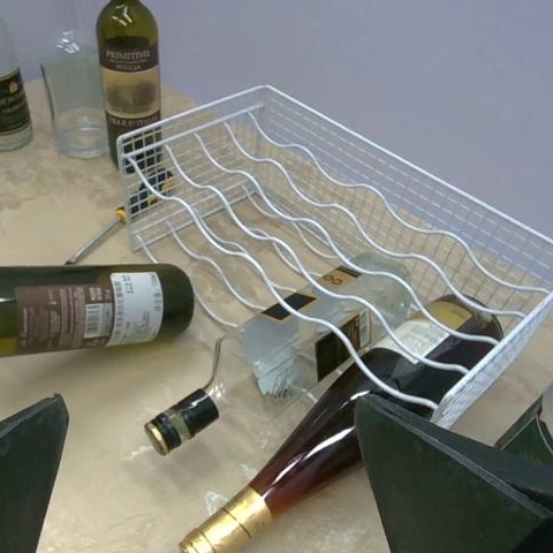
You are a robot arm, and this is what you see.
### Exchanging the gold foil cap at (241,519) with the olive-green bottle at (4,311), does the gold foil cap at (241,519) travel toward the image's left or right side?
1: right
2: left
2

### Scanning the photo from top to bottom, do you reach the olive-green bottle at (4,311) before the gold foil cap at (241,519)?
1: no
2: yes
2

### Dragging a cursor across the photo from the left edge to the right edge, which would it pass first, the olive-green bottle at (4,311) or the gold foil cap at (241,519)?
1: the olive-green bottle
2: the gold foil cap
1

